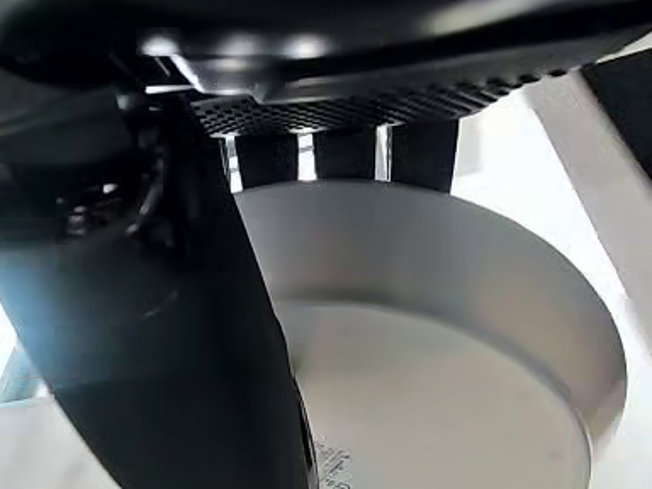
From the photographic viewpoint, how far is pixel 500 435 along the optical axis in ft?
0.367

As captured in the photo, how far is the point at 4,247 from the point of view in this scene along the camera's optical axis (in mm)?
57

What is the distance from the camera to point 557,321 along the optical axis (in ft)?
0.361

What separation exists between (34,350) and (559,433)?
0.335 ft

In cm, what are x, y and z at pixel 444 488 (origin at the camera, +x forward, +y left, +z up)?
(12.4, -2.8, -5.8)

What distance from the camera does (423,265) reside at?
0.097m

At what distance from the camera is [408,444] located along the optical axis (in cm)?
11.2

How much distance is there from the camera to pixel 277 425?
3.07 inches

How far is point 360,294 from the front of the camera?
0.091m

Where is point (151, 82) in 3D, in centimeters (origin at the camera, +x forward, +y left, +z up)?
(5.8, 2.0, 1.9)

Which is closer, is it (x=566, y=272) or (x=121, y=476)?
(x=121, y=476)

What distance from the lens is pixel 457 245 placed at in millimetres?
102

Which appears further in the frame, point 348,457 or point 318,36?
point 348,457

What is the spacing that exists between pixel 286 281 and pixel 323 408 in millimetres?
30

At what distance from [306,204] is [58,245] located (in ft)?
0.175

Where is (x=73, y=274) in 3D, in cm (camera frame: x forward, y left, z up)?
(5.9, 3.0, -0.4)

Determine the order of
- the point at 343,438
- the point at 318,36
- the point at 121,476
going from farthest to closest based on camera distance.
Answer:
the point at 343,438 > the point at 121,476 > the point at 318,36

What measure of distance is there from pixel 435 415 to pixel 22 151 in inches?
3.52

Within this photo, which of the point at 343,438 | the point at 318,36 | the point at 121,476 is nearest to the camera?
the point at 318,36

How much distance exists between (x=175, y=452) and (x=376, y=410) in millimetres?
45

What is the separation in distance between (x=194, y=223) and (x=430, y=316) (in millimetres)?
49

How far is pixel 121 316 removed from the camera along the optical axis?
6.2 cm

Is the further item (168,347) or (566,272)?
(566,272)
